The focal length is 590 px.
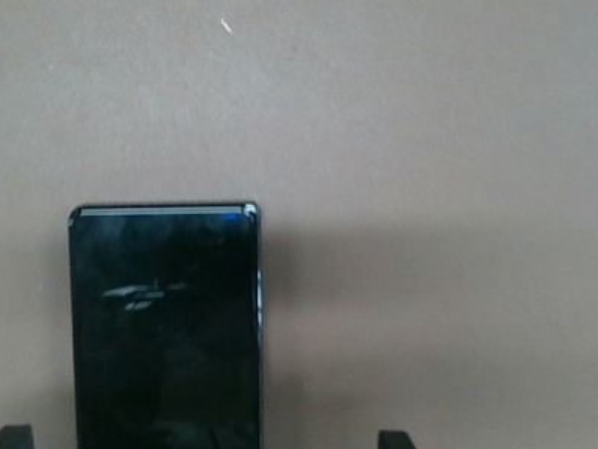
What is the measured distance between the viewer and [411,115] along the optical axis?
8.94 inches

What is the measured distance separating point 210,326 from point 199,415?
3.2 centimetres

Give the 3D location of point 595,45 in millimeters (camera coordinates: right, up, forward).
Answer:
(113, 68, 233)

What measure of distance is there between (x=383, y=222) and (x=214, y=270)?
7.1cm

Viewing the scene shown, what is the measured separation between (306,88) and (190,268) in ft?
0.268

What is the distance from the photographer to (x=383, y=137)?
22.6 cm

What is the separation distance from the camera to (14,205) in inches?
8.38

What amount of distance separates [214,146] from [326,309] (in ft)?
0.250

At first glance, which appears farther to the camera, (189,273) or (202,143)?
(202,143)

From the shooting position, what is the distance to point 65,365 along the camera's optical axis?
8.62 inches

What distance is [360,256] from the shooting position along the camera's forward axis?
229 mm

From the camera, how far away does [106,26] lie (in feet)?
0.695

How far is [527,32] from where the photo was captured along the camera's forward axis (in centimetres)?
22.9

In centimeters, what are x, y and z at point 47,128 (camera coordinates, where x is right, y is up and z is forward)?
(-9.5, 3.6, 21.2)

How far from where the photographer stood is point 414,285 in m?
0.232

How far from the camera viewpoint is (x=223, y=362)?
20.0 centimetres

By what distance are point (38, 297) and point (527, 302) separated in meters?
0.192

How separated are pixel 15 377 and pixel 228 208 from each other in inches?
4.34

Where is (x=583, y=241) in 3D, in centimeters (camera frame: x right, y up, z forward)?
(11.1, -0.7, 23.8)

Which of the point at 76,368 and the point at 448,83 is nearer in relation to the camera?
the point at 76,368
